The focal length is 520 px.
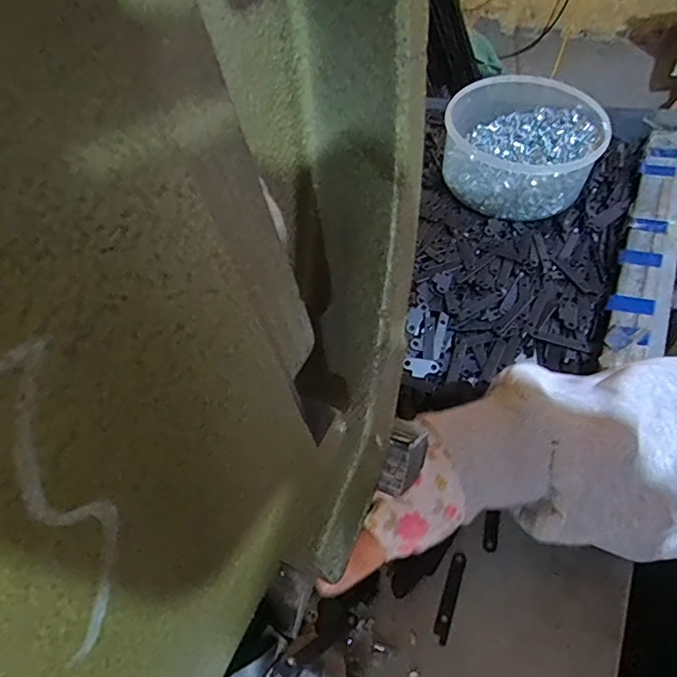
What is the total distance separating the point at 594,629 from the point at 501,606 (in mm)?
51

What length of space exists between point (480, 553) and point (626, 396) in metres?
0.135

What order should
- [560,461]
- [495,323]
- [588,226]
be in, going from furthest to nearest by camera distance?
[588,226] → [495,323] → [560,461]

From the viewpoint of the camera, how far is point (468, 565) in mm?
333

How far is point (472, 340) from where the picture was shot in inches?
16.78

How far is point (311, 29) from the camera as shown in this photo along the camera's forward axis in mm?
125

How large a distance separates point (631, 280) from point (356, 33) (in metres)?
0.390

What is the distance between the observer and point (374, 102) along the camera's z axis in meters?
0.128

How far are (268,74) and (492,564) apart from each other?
12.42 inches

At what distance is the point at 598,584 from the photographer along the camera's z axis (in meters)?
0.312

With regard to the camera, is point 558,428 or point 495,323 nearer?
point 558,428

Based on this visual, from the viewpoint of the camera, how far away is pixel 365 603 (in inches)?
12.92

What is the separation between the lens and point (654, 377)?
0.991ft

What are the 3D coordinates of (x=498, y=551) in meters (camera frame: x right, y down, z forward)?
(0.103, 0.137, 0.334)

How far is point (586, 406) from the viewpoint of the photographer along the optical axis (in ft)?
0.951

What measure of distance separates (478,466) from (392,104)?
19.5 cm

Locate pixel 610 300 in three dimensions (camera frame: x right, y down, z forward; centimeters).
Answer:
(22.3, -3.1, 42.7)

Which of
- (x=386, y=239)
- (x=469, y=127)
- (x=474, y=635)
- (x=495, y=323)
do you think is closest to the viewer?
(x=386, y=239)

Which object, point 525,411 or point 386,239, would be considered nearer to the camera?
point 386,239

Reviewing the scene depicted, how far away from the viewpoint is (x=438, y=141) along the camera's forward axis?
591 millimetres

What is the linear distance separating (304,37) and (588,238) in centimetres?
43.7

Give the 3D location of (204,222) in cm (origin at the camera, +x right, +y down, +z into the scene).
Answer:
(-3.4, -3.0, 13.3)

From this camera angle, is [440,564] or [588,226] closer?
[440,564]
